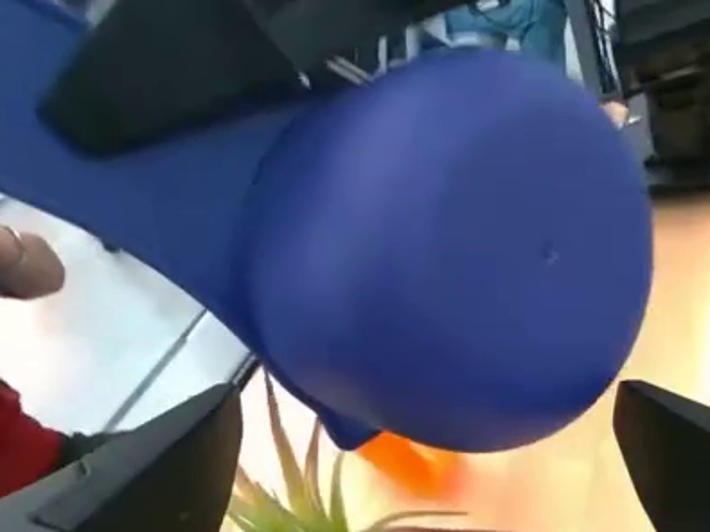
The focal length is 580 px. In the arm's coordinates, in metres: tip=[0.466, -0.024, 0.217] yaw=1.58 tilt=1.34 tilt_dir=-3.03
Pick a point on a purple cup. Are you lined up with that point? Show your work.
Purple cup: pixel (434, 245)
Spot straight below the gripper: (433, 415)
Gap right in the image ≈ 0.013 m
Gap up in the image ≈ -0.002 m
Image right, in the arm's axes = (cos(yaw), sin(yaw)) = (cos(1.58), sin(1.58)) = (-0.009, 1.000)
Image up, in the arm's axes = (-sin(yaw), cos(yaw)) = (-1.000, -0.009)
Move = gap right × image right + gap up × image up = 0.013 × (-0.009, 1.000) + (-0.002) × (-1.000, -0.009) = (0.002, 0.013) m
New position = tip + move = (0.466, -0.024) + (0.002, 0.013) = (0.468, -0.011) m
Length of the move = √(0.002² + 0.013²) = 0.013 m
Lined up (within 0.02 m)? 0.013 < 0.02, so yes
